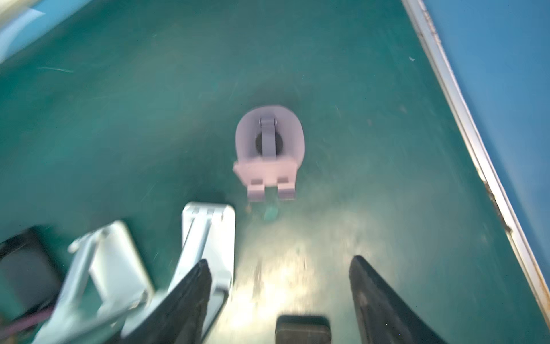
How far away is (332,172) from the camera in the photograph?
0.229 metres

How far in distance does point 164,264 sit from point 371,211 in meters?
0.273

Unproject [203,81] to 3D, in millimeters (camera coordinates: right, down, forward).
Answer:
(-85, -93, 230)

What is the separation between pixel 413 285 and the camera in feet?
0.773

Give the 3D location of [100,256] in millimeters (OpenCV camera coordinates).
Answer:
(-231, 113, 255)

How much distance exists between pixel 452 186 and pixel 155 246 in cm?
37.3

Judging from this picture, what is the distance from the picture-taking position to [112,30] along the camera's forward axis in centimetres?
23.2

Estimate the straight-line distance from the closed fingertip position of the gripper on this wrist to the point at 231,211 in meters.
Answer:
0.151

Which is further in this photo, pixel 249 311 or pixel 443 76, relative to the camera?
pixel 249 311

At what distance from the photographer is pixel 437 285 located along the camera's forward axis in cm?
23.4

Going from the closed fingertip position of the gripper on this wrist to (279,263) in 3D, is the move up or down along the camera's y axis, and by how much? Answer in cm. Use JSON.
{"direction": "down", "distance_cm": 6.5}

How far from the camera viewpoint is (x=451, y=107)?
0.703ft

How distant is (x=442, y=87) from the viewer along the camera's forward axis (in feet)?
0.699

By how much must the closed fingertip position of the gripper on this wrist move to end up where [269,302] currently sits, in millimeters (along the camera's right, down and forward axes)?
(-8, 115, 155)

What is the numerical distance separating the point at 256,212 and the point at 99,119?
22.8 cm

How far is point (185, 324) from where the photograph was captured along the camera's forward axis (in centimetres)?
7.7

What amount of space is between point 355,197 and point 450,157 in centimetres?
11.4

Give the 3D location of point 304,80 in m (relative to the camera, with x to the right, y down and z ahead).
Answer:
(0.035, -0.091, 0.222)

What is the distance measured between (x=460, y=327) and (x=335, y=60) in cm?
33.7

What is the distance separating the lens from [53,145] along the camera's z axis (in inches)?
9.90

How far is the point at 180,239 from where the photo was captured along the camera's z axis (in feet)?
0.823

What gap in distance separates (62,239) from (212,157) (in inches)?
9.44

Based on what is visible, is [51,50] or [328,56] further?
[51,50]

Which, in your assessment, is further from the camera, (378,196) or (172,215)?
(172,215)

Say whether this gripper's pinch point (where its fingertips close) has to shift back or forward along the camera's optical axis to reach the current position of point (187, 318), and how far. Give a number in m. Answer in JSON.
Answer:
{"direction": "back", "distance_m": 0.018}
